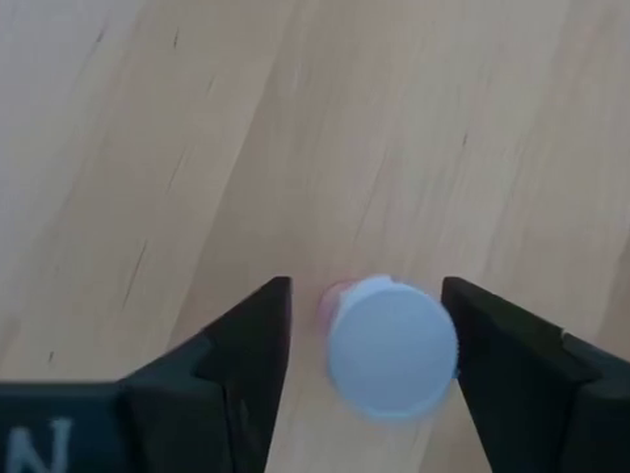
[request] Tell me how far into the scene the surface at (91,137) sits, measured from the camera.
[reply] Around 14.3 centimetres
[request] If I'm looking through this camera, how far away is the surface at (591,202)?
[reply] Around 15.6 centimetres
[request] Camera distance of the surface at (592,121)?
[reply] Around 15.8 centimetres
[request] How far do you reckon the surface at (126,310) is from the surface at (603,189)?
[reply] Around 17.4 centimetres
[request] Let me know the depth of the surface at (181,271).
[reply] Around 14.3 centimetres
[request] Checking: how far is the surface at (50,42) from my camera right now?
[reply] Around 14.4 centimetres
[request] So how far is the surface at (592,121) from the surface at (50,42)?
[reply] Around 19.5 centimetres
